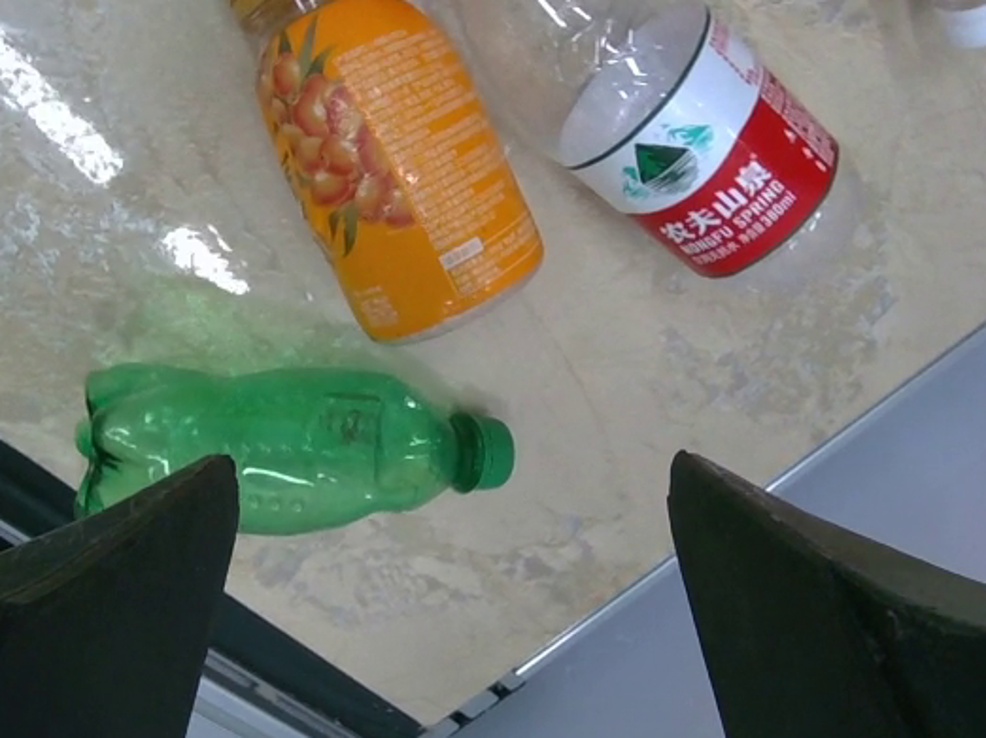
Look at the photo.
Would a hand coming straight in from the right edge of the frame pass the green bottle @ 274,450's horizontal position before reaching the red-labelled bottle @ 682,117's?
no

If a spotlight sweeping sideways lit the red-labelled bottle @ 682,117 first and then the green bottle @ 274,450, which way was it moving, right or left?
left

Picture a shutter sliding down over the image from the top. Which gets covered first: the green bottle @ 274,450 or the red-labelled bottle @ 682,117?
the red-labelled bottle

